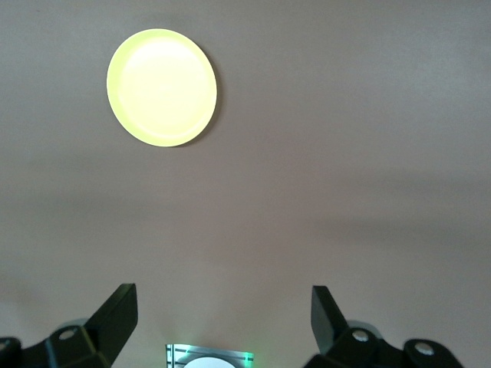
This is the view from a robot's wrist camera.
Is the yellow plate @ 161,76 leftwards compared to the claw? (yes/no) yes
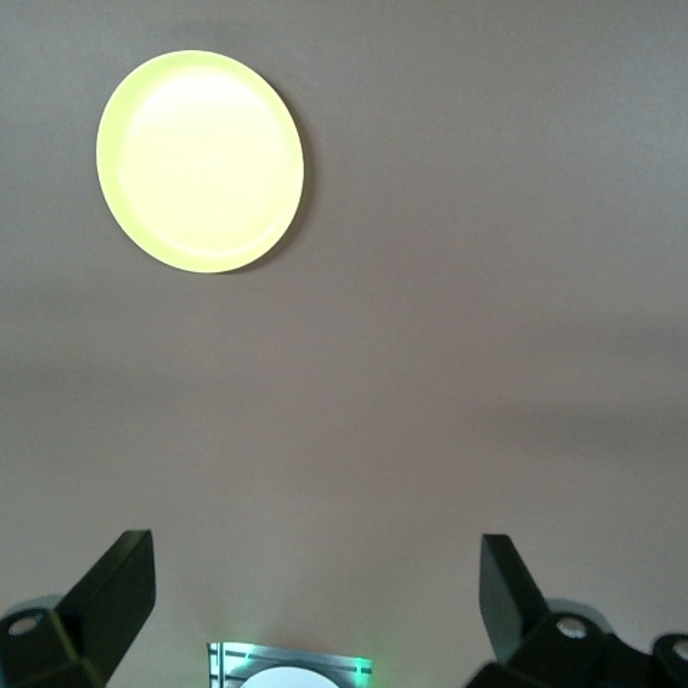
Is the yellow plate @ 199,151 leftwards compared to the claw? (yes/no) yes
